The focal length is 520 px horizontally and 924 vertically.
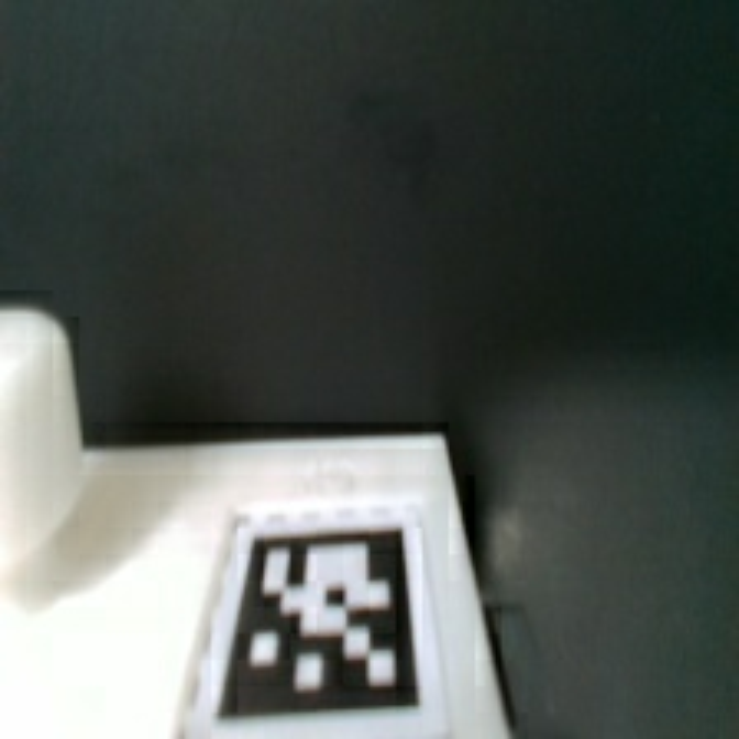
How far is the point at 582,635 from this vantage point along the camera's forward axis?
95mm

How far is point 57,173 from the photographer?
0.257 ft

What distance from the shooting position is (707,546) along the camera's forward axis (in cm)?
9.1

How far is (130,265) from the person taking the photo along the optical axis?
0.267 ft

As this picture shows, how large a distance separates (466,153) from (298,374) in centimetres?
3.3

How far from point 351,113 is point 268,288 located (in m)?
0.020

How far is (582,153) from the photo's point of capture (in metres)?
0.078

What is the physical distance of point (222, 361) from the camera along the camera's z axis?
8.4 cm

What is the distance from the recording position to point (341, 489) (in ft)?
0.249

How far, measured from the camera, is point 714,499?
0.294 feet

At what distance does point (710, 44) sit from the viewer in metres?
0.075

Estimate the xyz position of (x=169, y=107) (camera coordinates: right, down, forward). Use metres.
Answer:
(-0.030, -0.021, 0.077)

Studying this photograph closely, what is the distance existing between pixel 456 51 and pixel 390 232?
0.018m

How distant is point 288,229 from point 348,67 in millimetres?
16

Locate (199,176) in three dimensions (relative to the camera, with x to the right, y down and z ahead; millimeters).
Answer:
(-26, -16, 79)

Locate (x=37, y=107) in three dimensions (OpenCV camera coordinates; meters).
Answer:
(-0.049, -0.021, 0.077)

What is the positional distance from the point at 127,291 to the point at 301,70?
0.111ft

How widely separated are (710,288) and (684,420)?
1.3 centimetres
